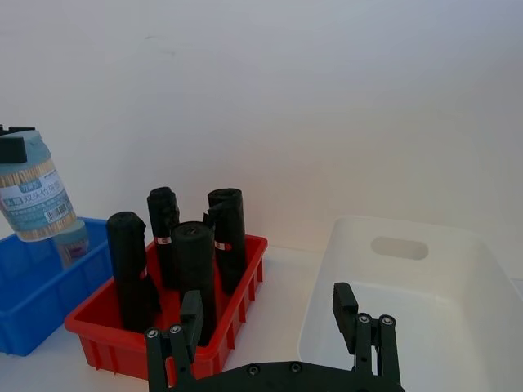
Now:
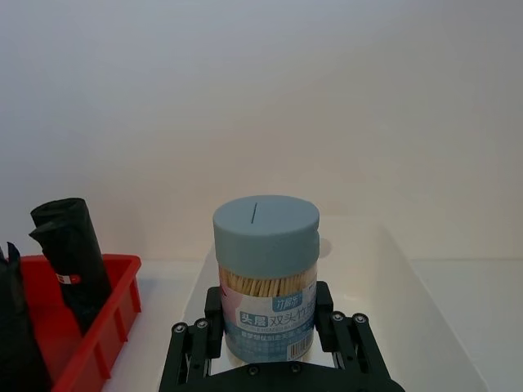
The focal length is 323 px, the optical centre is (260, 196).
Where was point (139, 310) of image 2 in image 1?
[261, 280]
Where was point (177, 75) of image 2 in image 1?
[310, 100]
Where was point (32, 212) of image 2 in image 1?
[208, 195]
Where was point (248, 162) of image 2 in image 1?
[359, 172]
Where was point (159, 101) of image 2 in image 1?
[292, 119]
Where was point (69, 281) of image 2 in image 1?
[223, 248]
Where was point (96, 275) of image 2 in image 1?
[241, 247]
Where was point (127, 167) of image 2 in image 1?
[259, 169]
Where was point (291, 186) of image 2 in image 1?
[394, 196]
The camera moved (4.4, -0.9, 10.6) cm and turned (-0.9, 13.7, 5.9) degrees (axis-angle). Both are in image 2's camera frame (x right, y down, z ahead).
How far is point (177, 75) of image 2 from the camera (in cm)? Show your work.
In image 1: (310, 100)
Lens distortion: small
Without the rotation = (310, 100) rotated by (0.9, -13.7, -5.9) degrees = (222, 94)
Shift in x = 222 − 177 = 45 px
Pixels from centre = 222 − 260 = -38 px
Depth = (focal length × move right − pixels from centre × move ahead) ÷ shift = (323 × 4.4 − (-38) × 10.6) ÷ 45 = (1421.2 − (-402.8)) ÷ 45 = 1824 ÷ 45 = 40.5 cm
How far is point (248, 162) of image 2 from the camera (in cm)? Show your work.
In image 1: (359, 172)
Lens distortion: small
Without the rotation = (359, 172) rotated by (0.9, -13.7, -5.9) degrees = (276, 162)
Shift in x = 276 − 248 = 28 px
Pixels from centre = 276 − 260 = 16 px
Depth = (focal length × move right − pixels from centre × move ahead) ÷ shift = (323 × 4.4 − 16 × 10.6) ÷ 28 = (1421.2 − 169.6) ÷ 28 = 1251.6 ÷ 28 = 44.7 cm
